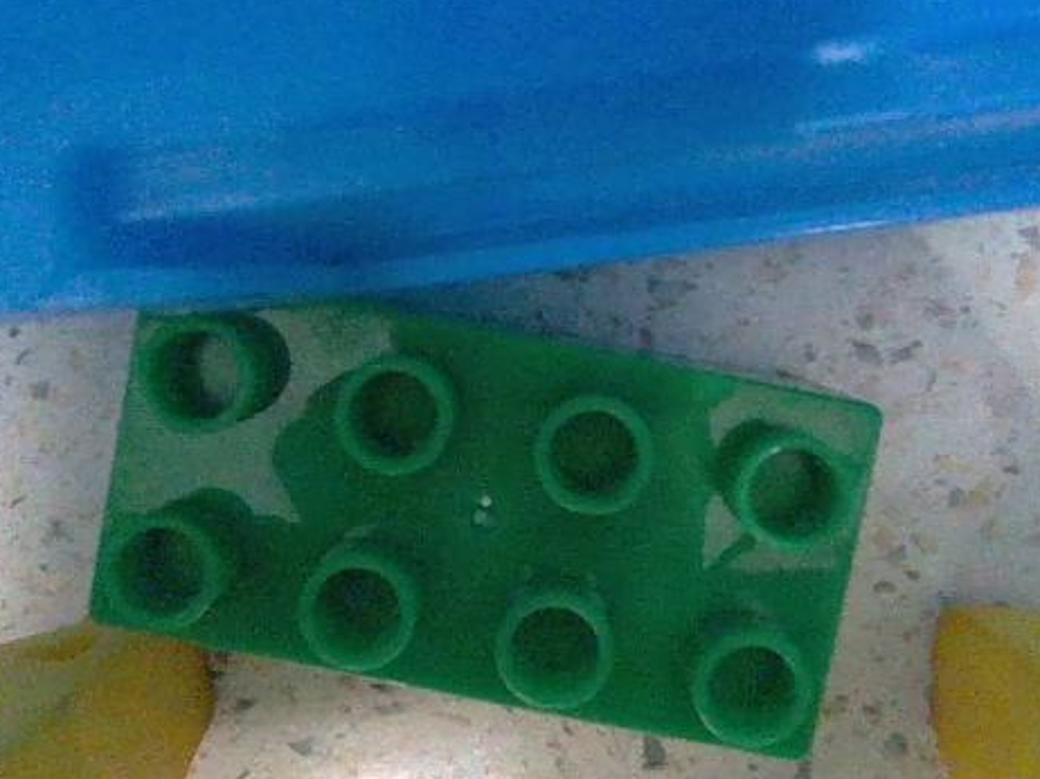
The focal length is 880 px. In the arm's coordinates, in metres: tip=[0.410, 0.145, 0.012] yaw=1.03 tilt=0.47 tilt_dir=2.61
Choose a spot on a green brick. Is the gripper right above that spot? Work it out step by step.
Green brick: at (487, 525)
Going straight down, the gripper lands at: (559, 647)
Gap right in the image ≈ -0.006 m
Gap up in the image ≈ 0.017 m
Image right, in the arm's axes = (cos(yaw), sin(yaw)) = (cos(1.03), sin(1.03)) = (0.515, 0.857)
Image up, in the arm's axes = (-sin(yaw), cos(yaw)) = (-0.857, 0.515)
Move = gap right × image right + gap up × image up = -0.006 × (0.515, 0.857) + 0.017 × (-0.857, 0.515) = (-0.018, 0.004) m
Goal = tip + move = (0.410, 0.145) + (-0.018, 0.004) = (0.392, 0.149) m
Distance to move = √((-0.018)² + 0.004²) = 0.018 m
Lined up (within 0.02 m)? 0.018 < 0.02, so yes
